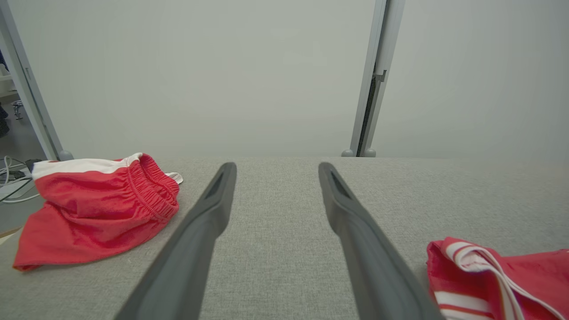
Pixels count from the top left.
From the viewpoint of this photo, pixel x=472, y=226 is 26.2 cm away.
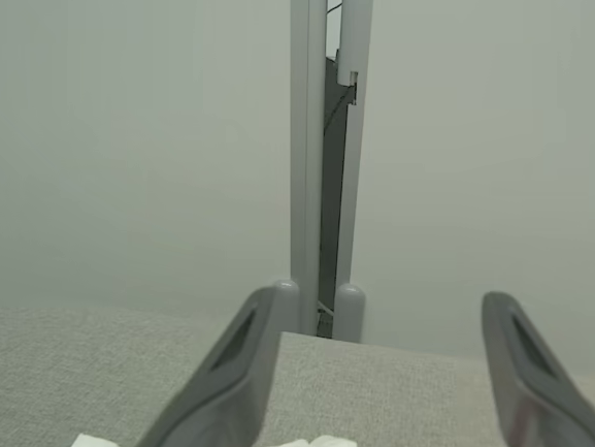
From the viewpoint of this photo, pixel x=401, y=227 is 60.8 cm away.
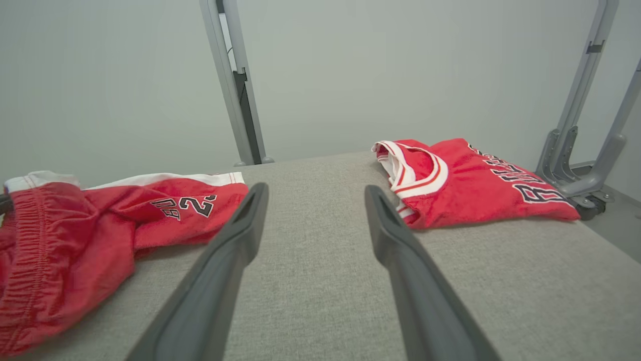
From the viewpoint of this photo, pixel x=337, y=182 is 35.3 cm away.
